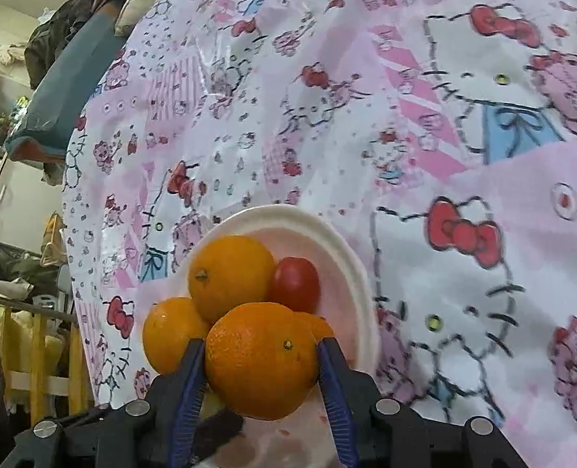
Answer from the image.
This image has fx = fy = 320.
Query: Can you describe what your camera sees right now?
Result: I see a pale round dish holding several orange-coloured fruits and a small red one, with one orange fruit held up between the dark jaws of my gripper. The dish sits on a white cloth printed with red flowers and purplish vines. Some plain, pale fabric is visible at the left edge.
Query: distance camera the orange near column 263, row 359
Roughly is fine. Say it as you would aloud.
Result: ten centimetres
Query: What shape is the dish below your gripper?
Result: The dish is round.
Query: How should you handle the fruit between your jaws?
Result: I should keep a gentle but steady grip so the fruit neither gets squashed nor slips out.
Query: Camera-to-point column 271, row 392 range? Roughly is fine. Say it as you would aloud.
Result: ten centimetres
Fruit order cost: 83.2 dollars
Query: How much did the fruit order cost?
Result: The fruit order cost 83.2 dollars.
